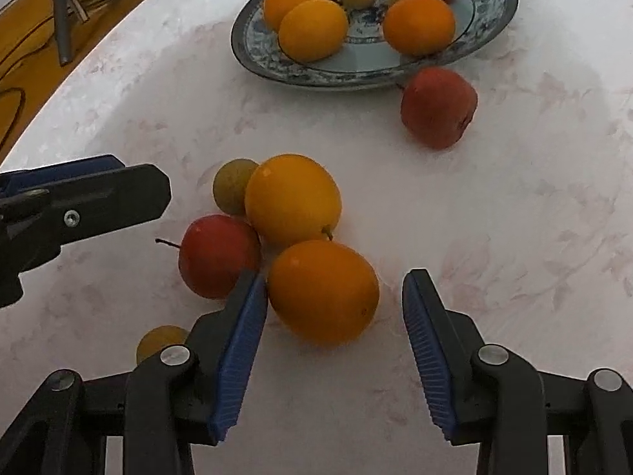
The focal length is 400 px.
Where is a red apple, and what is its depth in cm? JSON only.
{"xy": [437, 106], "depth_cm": 14.8}
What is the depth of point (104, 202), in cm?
10.6
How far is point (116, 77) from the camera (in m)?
0.288
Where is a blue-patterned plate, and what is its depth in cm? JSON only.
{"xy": [366, 63], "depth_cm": 20.3}
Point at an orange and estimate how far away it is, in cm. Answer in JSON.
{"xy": [322, 287], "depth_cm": 11.1}
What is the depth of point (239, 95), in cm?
22.3
